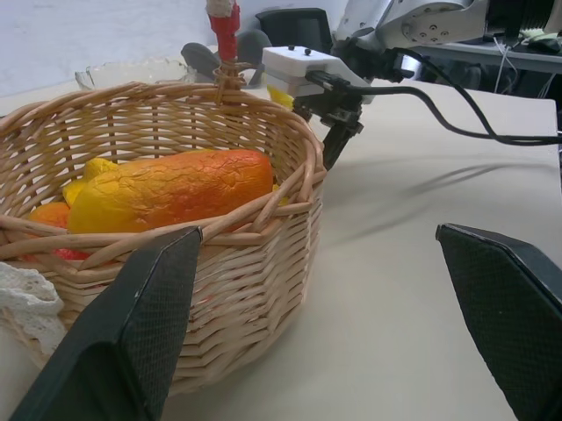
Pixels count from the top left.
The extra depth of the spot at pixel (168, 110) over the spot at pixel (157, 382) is 8.2 inches.
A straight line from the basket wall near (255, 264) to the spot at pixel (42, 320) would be 3.2 inches long.
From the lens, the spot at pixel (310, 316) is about 8.5 inches away.
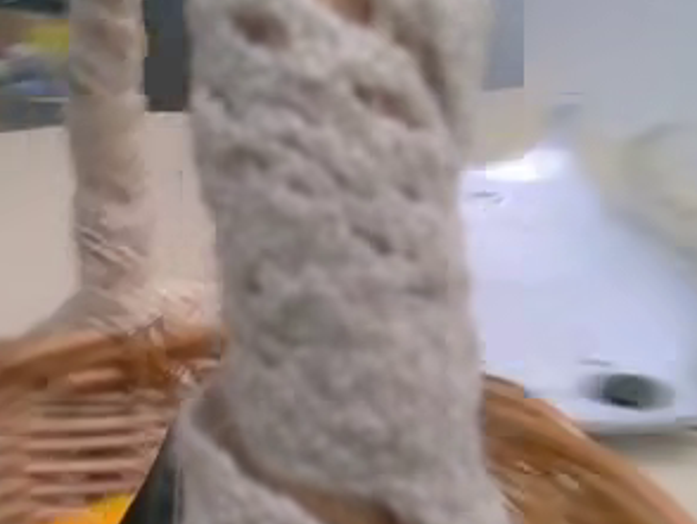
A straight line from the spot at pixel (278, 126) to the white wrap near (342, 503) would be 0.9 inches long.
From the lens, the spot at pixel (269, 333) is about 2.4 inches away.
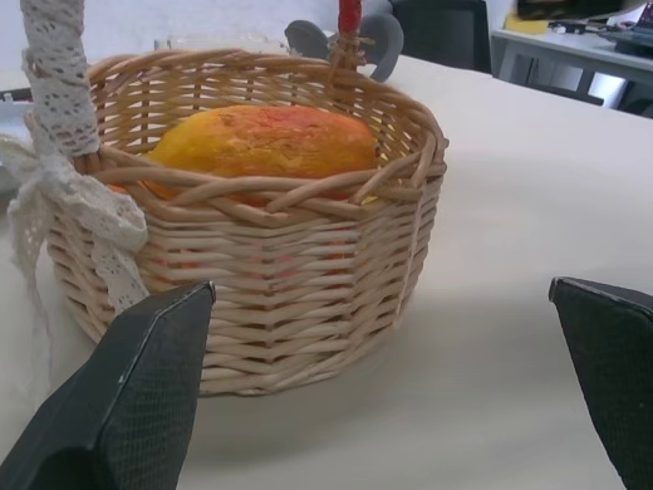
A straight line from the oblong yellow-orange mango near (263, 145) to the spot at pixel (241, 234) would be 3.1 inches long.
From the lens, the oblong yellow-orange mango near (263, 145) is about 9.2 inches away.
